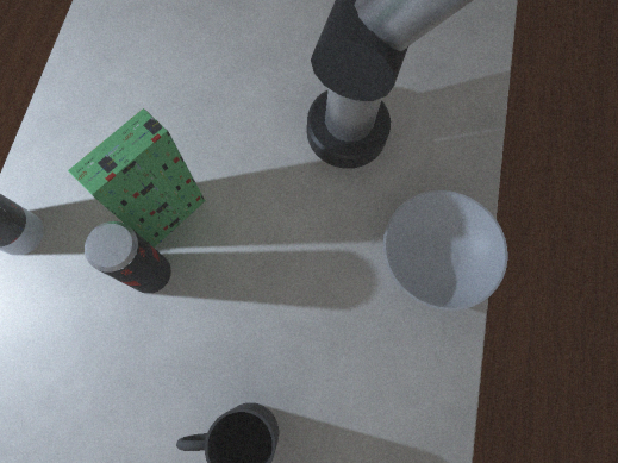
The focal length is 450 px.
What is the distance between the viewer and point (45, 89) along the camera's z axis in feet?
2.142

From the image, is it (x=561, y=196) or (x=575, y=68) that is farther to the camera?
(x=575, y=68)

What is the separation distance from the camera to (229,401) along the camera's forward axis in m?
0.533

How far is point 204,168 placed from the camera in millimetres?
622

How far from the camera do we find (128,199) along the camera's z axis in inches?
18.16

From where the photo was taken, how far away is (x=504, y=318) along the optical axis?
4.701ft

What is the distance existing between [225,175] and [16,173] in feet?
0.930

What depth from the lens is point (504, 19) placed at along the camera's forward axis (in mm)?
708

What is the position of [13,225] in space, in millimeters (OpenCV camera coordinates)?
(-346, -7, 529)

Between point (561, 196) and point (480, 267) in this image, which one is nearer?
point (480, 267)

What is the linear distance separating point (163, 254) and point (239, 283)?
0.351ft

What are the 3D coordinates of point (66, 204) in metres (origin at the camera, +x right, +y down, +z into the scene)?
(-0.323, -0.036, 0.602)

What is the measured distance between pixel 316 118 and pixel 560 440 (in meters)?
1.279

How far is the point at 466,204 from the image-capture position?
577mm

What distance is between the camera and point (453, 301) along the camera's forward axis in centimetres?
55.0

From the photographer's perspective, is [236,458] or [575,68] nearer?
[236,458]

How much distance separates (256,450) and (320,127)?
0.406 metres

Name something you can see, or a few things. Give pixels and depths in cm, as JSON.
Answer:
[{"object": "mug", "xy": [237, 443], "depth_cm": 51.6}, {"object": "bowl", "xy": [445, 250], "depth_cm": 59.2}, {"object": "can", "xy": [126, 257], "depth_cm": 44.6}, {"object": "box", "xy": [141, 177], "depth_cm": 45.3}]
